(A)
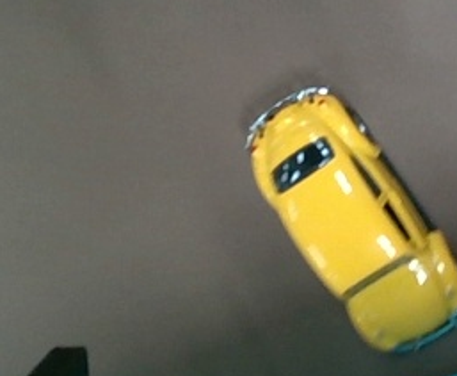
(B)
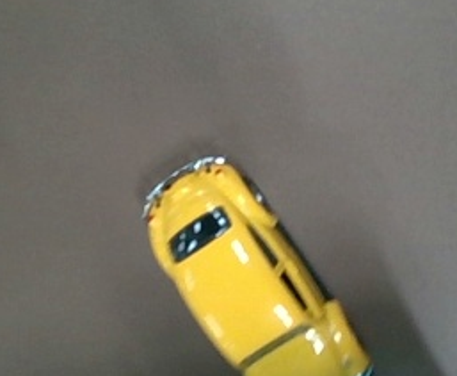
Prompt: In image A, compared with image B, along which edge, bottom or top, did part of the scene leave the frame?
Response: top

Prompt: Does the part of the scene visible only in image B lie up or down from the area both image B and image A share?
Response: up

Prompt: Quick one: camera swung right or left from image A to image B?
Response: right

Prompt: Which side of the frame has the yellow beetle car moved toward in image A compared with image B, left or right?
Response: right

